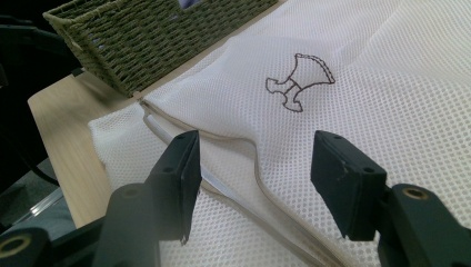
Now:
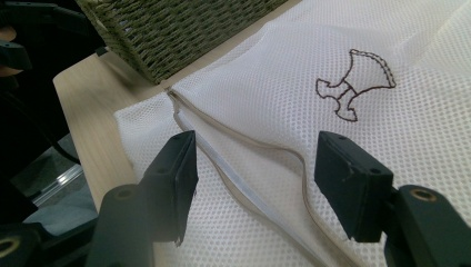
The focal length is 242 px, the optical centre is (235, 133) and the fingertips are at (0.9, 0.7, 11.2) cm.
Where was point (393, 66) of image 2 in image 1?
[331, 65]
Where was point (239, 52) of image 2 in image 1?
[205, 64]
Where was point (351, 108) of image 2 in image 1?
[297, 101]
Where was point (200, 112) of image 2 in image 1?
[169, 117]
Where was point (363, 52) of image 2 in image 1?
[306, 55]
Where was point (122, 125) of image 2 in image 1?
[96, 133]
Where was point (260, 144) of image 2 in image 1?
[220, 137]
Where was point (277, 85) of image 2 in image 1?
[234, 86]
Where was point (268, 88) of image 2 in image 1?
[228, 89]
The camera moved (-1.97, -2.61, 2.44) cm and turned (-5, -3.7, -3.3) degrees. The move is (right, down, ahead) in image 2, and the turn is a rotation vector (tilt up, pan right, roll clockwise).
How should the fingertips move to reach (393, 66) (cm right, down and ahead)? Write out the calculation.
Same point in image 1: (331, 65)
Lens distortion: small
Corrected for the turn = (331, 65) rotated by (5, 3.7, 3.3) degrees = (357, 46)
Parallax in x = 357 − 393 = -36 px
Pixels from centre = 357 − 235 = 122 px
Depth = (focal length × move right − pixels from centre × move ahead) ÷ parallax = (242 × (-1.97) − 122 × 2.44) ÷ (-36) = (-476.74 − 297.68) ÷ (-36) = -774.42 ÷ (-36) = 21.5 cm
Right of the camera ≈ 14.2 cm
Down from the camera ≈ -6.0 cm
Offset = (right, down, depth) − fingertips = (14.2, -6.0, 21.5) − (0.9, 0.7, 11.2) = (13.3, -6.7, 10.3) cm
Would the fingertips close on that exact spot? no
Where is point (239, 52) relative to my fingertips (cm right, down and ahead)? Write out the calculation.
Same point in image 1: (205, 64)
Lens distortion: small
Corrected for the turn = (205, 64) rotated by (5, 3.7, 3.3) degrees = (225, 40)
Parallax in x = 225 − 239 = -14 px
Pixels from centre = 225 − 235 = -10 px
Depth = (focal length × move right − pixels from centre × move ahead) ÷ parallax = (242 × (-1.97) − (-10) × 2.44) ÷ (-14) = (-476.74 − (-24.4)) ÷ (-14) = -452.34 ÷ (-14) = 32.3 cm
Right of the camera = (x − centre x) × depth ÷ focal length = (239 − 235) × 32.3 ÷ 242 = 0.5 cm
Down from the camera = (y − centre y) × depth ÷ focal length = (52 − 133) × 32.3 ÷ 242 = -10.8 cm
Offset = (right, down, depth) − fingertips = (0.5, -10.8, 32.3) − (0.9, 0.7, 11.2) = (-0.4, -11.5, 21.1) cm
Would the fingertips close on that exact spot? no
